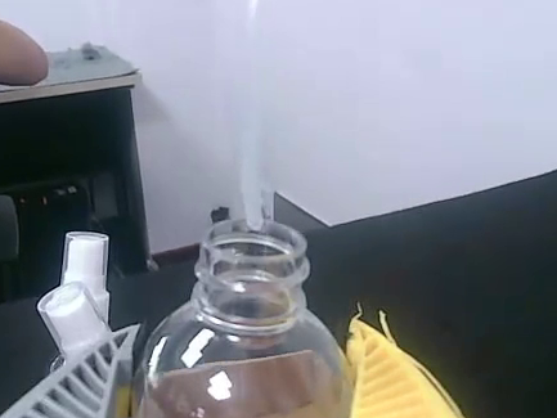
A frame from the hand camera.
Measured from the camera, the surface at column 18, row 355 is 17.5in away.
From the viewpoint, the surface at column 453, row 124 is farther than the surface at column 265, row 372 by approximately 33.4in.
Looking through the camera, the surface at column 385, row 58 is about 41.4in away.
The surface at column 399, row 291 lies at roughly 20.5in from the camera.
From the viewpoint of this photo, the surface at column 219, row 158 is 68.1in away.
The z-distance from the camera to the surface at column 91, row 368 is 4.1in.
